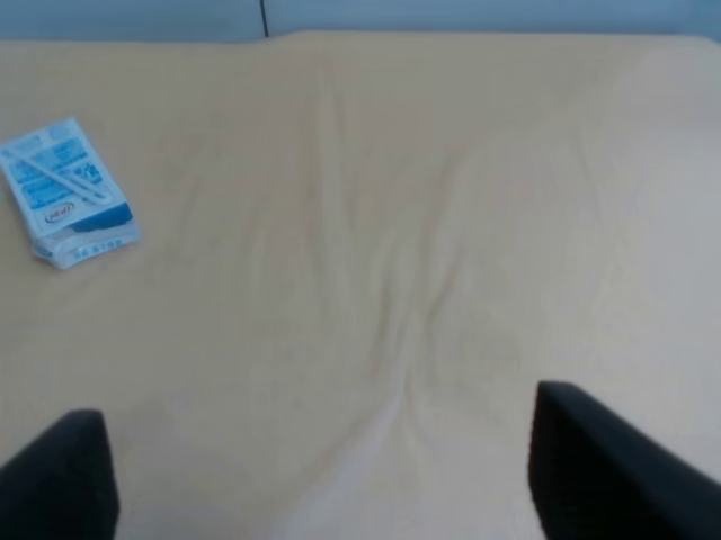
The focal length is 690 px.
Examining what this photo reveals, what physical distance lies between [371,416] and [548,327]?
5.10 inches

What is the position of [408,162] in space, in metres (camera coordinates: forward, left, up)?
(0.535, -0.032, 0.095)

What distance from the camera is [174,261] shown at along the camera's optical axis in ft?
1.57

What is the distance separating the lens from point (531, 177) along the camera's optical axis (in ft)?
1.72

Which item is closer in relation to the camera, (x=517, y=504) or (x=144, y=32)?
(x=517, y=504)

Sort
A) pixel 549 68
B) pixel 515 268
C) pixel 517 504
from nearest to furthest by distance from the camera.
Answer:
pixel 517 504
pixel 515 268
pixel 549 68

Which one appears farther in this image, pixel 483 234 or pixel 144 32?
pixel 144 32

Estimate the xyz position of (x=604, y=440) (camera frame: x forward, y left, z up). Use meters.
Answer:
(0.110, -0.037, -0.025)

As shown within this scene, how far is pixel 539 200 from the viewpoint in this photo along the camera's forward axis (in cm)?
51.0

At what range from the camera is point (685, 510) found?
0.09 meters

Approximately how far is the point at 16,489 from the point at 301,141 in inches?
18.63

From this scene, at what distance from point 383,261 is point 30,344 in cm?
23.3

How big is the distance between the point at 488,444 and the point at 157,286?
0.24 metres

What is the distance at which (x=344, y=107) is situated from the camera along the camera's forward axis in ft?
1.88

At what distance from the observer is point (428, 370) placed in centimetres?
42.6

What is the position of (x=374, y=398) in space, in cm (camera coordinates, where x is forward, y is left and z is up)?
(41.5, -0.5, -6.9)

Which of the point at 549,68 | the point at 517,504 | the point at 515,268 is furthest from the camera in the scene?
the point at 549,68

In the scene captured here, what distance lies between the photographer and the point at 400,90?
587 mm

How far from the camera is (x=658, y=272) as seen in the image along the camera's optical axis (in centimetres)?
47.0

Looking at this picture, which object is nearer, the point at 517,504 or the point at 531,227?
the point at 517,504

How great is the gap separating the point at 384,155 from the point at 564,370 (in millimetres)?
219

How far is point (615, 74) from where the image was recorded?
0.60m

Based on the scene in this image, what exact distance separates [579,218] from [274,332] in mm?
233
